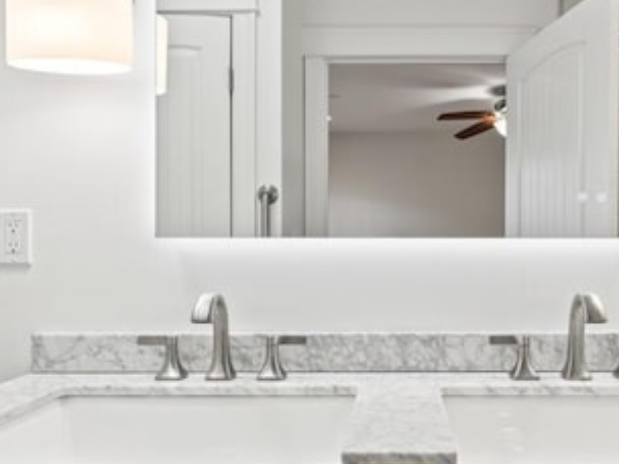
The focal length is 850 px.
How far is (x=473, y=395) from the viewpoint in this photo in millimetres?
1394

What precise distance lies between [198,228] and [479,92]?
1.96ft

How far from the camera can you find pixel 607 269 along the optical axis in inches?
62.2

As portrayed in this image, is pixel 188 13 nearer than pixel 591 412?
No

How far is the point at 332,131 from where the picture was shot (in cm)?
164

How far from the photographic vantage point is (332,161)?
64.5 inches

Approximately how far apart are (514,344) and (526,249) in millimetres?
186

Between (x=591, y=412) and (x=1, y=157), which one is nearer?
(x=591, y=412)

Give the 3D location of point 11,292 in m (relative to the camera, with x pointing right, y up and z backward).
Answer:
(-0.56, -0.12, -1.69)

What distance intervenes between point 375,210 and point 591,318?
47cm

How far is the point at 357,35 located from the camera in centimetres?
166

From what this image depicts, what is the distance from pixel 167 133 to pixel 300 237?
320mm

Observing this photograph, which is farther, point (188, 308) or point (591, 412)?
point (188, 308)

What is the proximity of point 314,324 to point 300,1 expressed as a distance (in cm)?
62

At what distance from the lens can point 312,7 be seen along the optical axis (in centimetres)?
166

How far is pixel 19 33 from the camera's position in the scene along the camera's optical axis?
1.58m

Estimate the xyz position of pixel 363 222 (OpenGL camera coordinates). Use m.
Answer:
(0.10, 0.02, -1.63)

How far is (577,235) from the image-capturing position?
5.20ft

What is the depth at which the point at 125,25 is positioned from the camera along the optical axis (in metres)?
1.61

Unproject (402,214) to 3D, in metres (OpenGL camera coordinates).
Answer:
(0.18, 0.03, -1.62)

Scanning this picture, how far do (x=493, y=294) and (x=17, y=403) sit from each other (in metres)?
0.85
